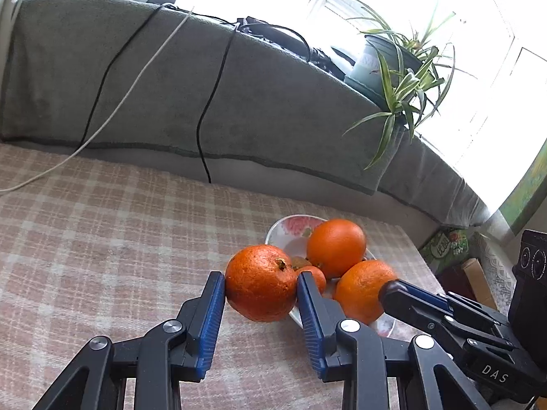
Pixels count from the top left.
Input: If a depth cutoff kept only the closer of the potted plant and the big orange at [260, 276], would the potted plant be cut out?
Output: Yes
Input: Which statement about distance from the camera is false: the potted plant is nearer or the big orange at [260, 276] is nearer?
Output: The potted plant is nearer
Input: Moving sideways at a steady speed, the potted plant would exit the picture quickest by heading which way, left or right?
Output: Right
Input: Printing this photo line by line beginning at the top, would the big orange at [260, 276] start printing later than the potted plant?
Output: Yes
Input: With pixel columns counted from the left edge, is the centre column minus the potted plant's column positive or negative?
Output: Negative
